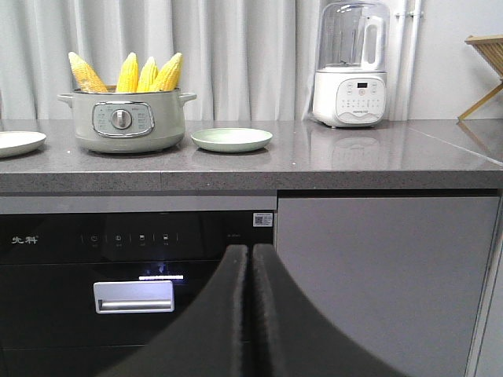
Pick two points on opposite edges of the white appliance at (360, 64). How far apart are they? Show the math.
Physical span ≈ 22.1 cm
Endpoints: (316, 61), (385, 66)
Span in pixels = √((385 − 316)² + (66 − 61)²) = 69 px
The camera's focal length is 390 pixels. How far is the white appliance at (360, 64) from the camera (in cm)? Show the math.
Distance = focal length × physical span / span in pixels = 390 × 22.1 / 69 = 124.9 cm
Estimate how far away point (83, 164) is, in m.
0.778
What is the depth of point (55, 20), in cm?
123.4
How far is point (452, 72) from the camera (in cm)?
132.7
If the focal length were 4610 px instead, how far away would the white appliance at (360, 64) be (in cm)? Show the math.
Distance = focal length × physical span / span in pixels = 4610 × 22.1 / 69 = 1476.5 cm
